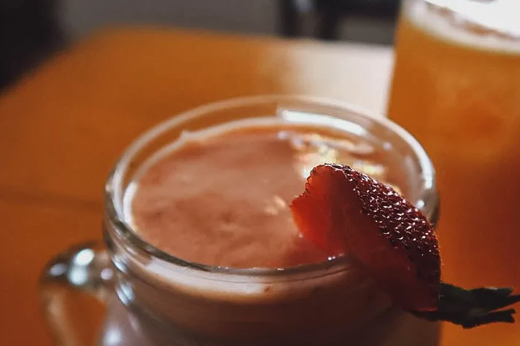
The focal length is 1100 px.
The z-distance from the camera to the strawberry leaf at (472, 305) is 22.1 centimetres.
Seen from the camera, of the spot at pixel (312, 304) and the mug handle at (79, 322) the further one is the mug handle at (79, 322).
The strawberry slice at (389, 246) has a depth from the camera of 21.0 centimetres.
